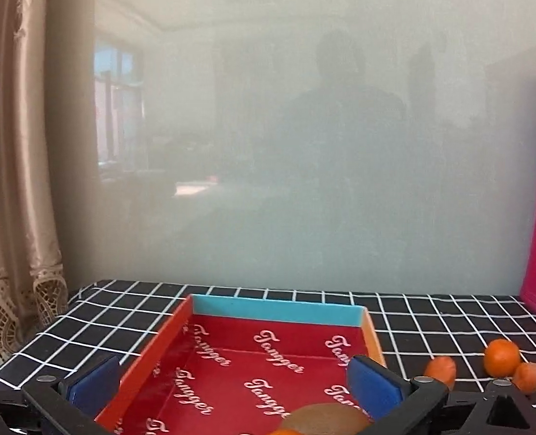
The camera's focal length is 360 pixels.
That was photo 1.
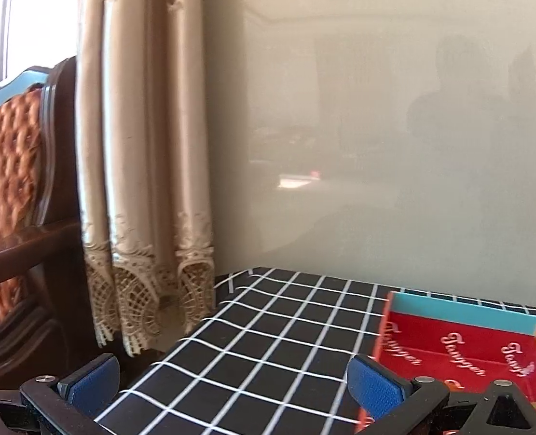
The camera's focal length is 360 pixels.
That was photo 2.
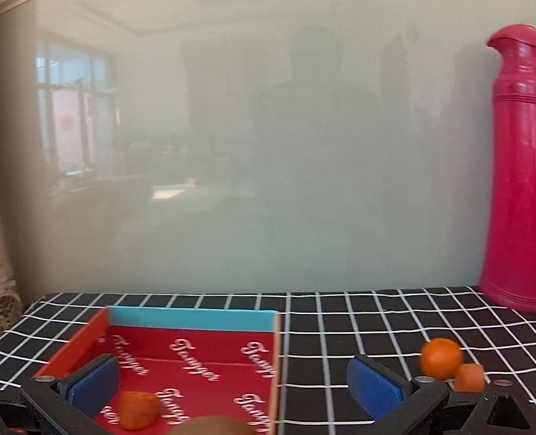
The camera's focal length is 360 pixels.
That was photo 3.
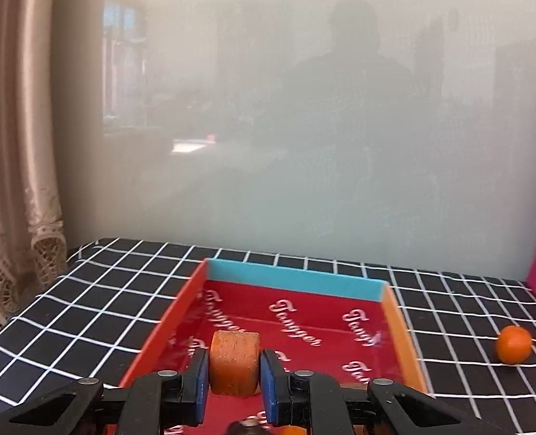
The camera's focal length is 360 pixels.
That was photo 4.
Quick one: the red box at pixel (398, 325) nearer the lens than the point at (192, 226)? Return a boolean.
true
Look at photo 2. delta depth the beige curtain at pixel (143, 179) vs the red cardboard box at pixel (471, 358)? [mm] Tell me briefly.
The beige curtain at pixel (143, 179) is farther by 205 millimeters.
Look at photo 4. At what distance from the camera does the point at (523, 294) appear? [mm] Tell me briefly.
Somewhere near 430 millimeters.
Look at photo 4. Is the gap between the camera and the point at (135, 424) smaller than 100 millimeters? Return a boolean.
true
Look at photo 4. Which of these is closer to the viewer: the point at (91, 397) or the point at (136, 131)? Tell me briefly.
Pretty sure it's the point at (91, 397).
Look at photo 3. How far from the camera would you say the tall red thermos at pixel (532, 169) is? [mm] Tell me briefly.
Roughly 370 millimeters.
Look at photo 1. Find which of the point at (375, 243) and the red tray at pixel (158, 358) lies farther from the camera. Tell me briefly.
The farther one is the point at (375, 243).
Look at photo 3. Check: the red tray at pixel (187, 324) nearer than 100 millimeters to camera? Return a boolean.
false
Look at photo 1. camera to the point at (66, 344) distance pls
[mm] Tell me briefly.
326 millimeters.
